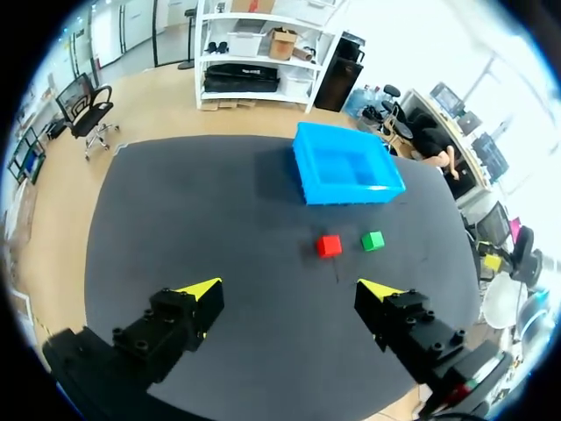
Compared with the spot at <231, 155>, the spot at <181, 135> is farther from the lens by 89.3 cm.
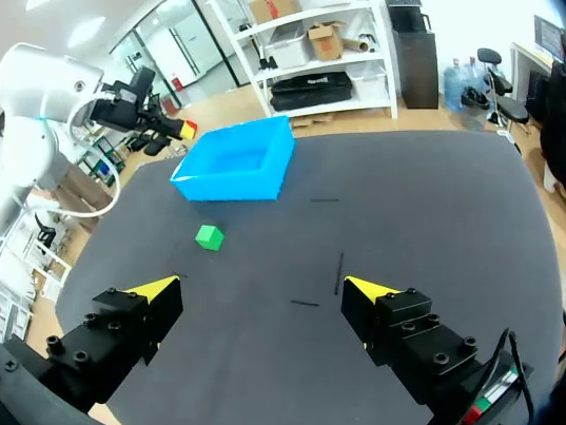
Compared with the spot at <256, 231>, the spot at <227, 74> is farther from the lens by 282.6 cm.
